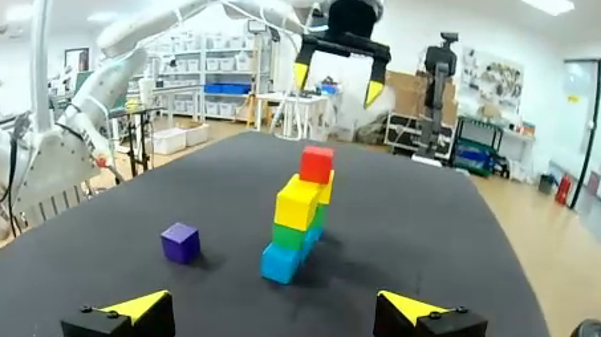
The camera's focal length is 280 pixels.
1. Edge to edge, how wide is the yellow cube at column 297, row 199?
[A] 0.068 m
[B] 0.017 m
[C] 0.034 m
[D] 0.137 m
[C] 0.034 m
